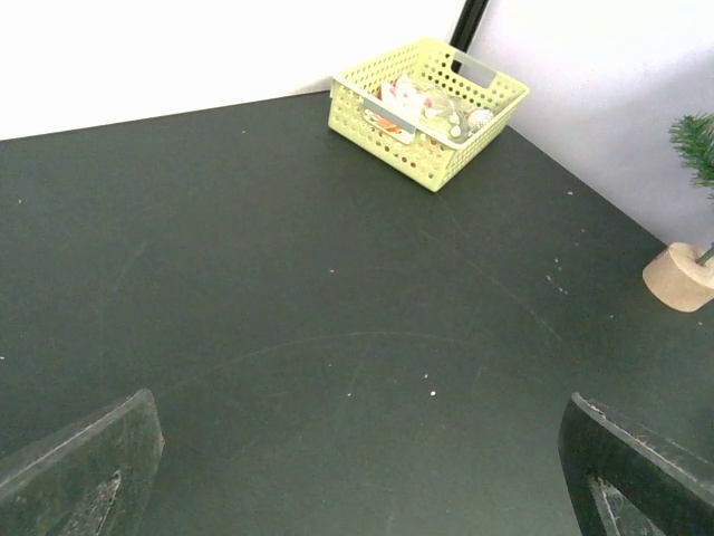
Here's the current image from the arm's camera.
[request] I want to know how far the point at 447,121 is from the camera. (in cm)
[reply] Depth: 72.6cm.
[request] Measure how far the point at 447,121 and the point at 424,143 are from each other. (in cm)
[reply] Around 19.0cm, point to point.
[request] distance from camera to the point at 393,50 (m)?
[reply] Looks like 0.706m.
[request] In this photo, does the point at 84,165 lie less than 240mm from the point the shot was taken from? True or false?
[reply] False.
